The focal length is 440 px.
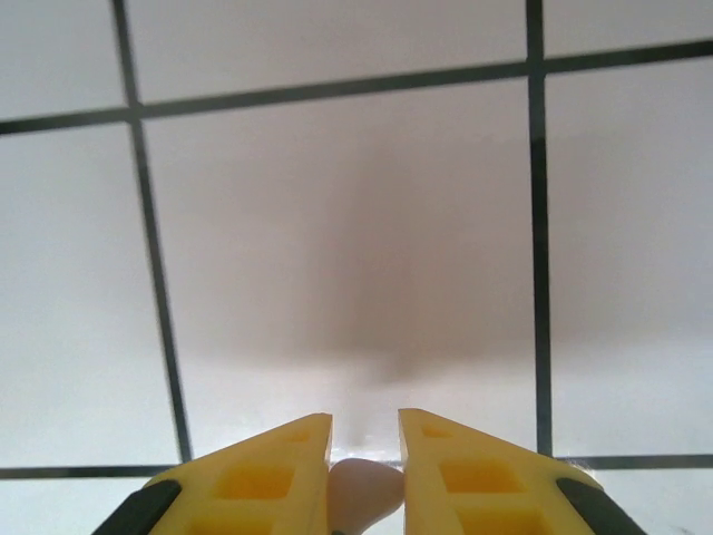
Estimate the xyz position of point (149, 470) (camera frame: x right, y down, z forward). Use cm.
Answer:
(-6.1, 5.8, 12.8)

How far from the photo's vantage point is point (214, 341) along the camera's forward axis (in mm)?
120

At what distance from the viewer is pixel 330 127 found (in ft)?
0.355

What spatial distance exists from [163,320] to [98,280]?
21mm

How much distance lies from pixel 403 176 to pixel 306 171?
0.024 meters

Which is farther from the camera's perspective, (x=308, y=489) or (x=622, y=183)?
(x=622, y=183)

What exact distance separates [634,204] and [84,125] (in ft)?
0.459

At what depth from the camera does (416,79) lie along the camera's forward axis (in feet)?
0.343

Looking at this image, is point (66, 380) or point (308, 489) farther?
point (66, 380)

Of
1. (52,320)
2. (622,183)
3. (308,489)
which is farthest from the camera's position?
(52,320)

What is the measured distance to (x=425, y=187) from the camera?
108 millimetres

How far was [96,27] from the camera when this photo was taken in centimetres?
11.0

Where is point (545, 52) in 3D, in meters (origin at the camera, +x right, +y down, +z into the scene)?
(0.044, -0.051, 0.101)

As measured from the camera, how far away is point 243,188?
0.113 meters

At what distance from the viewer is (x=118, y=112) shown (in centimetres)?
11.3

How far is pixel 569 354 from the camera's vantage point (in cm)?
11.1

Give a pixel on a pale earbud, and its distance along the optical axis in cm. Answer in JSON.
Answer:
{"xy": [361, 492], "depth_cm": 9.2}
